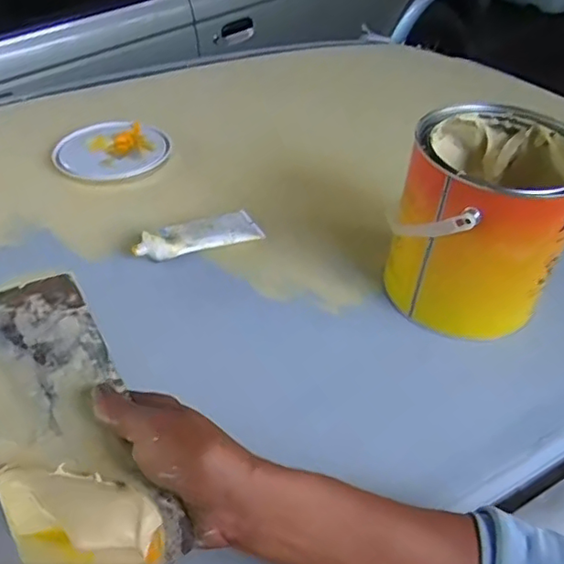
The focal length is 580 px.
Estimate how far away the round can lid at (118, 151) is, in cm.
76.2
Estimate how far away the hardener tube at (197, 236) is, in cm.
63.6
